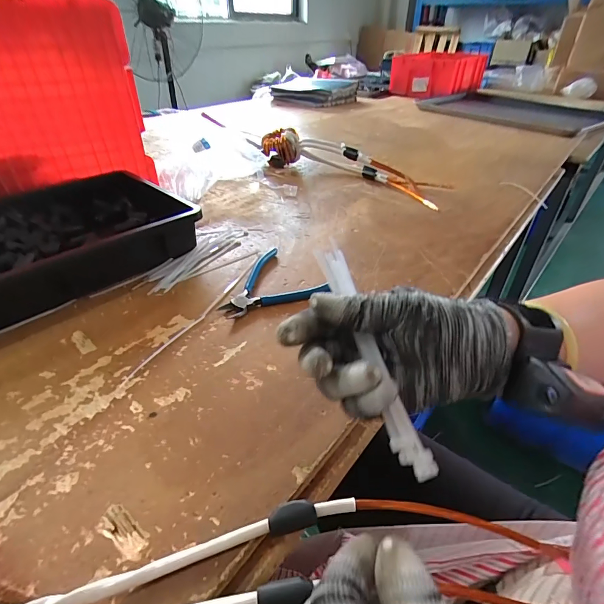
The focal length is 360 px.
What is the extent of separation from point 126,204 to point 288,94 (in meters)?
1.068

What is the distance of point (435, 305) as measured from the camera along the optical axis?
22.4cm

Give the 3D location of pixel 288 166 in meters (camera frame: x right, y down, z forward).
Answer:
(-0.029, -0.304, 0.810)

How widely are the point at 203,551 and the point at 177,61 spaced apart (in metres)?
2.488

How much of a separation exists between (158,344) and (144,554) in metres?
0.196

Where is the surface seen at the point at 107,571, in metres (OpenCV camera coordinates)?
(-0.119, 0.165, 0.222)

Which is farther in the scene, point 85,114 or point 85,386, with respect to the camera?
point 85,114

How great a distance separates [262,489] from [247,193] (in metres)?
0.569

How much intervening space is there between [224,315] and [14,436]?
21.0 cm

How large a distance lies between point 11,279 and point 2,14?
0.363 m

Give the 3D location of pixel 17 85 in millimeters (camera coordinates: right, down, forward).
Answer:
(-390, -297, 495)

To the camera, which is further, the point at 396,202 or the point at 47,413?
the point at 396,202

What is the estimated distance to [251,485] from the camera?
0.264 meters

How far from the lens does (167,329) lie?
15.60 inches

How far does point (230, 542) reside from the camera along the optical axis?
22.9 cm

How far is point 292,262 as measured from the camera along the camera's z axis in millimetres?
501

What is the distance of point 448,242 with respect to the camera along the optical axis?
546 millimetres

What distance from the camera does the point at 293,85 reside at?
140.1 centimetres

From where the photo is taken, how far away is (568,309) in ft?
0.961

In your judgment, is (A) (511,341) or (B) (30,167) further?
(B) (30,167)

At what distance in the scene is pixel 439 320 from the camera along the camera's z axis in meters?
0.219

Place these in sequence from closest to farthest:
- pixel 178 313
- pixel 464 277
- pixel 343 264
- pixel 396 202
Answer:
pixel 343 264
pixel 178 313
pixel 464 277
pixel 396 202

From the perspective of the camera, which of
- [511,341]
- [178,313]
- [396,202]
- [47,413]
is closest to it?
[511,341]
